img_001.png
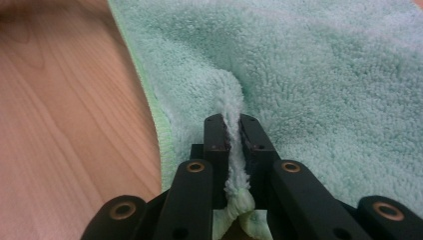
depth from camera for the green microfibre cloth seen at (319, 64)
12.0 cm.
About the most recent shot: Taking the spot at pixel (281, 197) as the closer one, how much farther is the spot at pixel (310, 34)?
6.9 cm.
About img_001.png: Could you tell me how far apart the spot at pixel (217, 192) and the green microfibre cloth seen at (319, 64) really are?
9.2 cm.
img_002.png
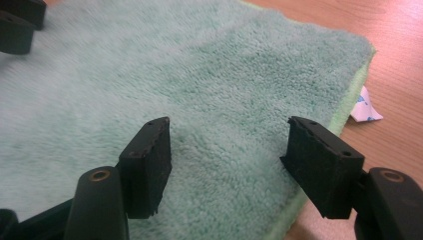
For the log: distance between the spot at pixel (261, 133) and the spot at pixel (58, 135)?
10.8 cm.
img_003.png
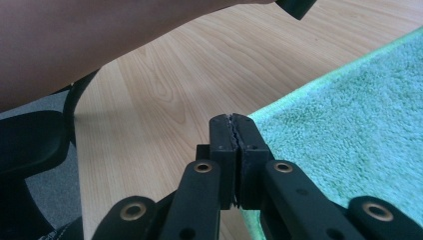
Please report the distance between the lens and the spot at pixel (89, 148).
20.0 cm.
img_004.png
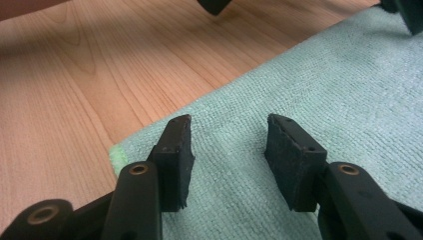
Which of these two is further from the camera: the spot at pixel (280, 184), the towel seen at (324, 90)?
The towel seen at (324, 90).
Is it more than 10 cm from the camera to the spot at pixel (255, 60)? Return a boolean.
True
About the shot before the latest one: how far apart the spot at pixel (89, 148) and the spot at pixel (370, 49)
32.6 cm.
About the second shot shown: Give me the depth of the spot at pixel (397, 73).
13.4 cm.
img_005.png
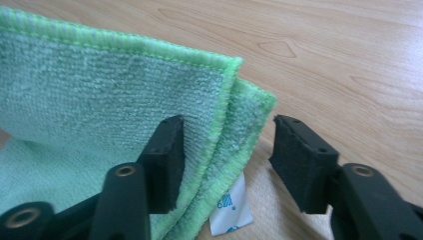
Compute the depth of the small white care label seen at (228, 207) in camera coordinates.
9.8 cm.
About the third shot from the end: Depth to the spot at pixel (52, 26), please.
13.3 cm.
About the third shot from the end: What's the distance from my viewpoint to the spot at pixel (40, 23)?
13.1 cm.
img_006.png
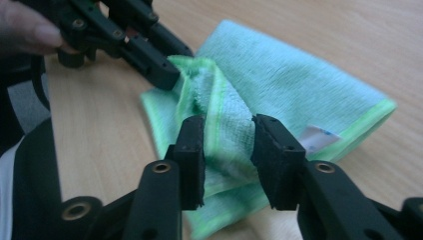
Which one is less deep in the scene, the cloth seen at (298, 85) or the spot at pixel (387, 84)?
The cloth seen at (298, 85).
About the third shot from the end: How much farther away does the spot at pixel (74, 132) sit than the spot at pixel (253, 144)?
2.8 cm.
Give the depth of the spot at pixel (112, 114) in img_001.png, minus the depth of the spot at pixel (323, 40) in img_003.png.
-14.9 cm.
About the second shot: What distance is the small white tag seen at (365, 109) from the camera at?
12.0 cm.
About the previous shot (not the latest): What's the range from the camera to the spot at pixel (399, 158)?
10.3 cm.
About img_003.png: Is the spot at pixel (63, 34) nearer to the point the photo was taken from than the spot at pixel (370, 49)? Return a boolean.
True
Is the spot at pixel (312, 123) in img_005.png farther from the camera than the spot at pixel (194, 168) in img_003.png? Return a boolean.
True
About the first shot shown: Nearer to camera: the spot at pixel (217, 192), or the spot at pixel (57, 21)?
The spot at pixel (217, 192).
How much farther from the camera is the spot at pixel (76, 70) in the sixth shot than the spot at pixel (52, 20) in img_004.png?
5.0 cm.
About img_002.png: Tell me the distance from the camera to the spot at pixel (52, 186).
9.2 cm.
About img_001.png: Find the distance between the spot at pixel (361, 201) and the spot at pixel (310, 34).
10.8 cm.
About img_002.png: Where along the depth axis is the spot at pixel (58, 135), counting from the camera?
11.7 cm.
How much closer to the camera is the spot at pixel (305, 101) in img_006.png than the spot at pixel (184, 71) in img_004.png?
2.0 cm.
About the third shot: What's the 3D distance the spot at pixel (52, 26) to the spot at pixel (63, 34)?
0.7 cm.
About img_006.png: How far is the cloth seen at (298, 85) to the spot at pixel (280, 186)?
7.7 cm.
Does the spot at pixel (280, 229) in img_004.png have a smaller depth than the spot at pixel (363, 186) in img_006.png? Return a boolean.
True
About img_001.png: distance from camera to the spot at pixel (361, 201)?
5.8 cm.
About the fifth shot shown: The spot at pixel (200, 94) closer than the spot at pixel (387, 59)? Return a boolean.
True
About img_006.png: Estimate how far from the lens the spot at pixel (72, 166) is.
15.3 cm.
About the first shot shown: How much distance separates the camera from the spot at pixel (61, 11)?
19.3 cm.
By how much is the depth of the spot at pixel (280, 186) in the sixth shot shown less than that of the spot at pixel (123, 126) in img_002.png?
3.1 cm.
